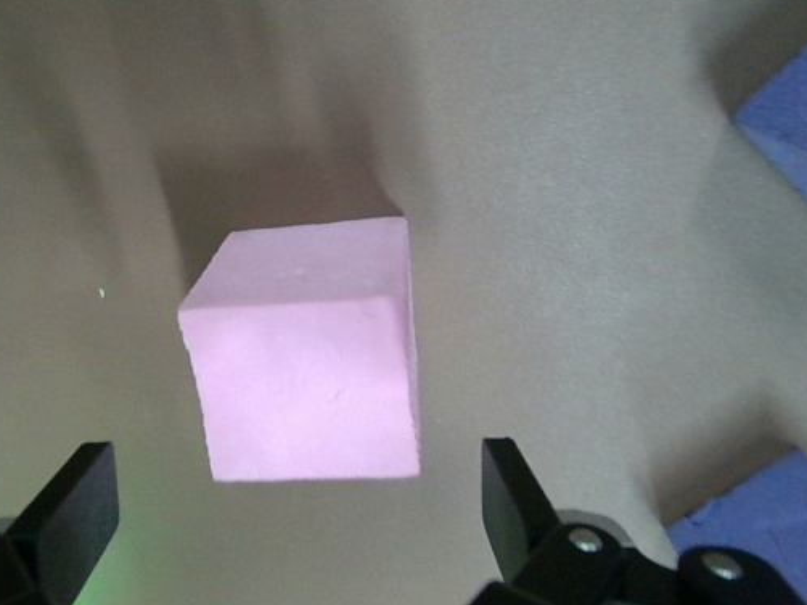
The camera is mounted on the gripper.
> Does the right half of the photo contain more or less of the purple block at pixel (790, 517) than the left half? Format: JSON
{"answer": "more"}
> In a left-to-right mirrored copy of this picture, which half holds the purple block at pixel (790, 517): left or right? Format: JSON
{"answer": "left"}
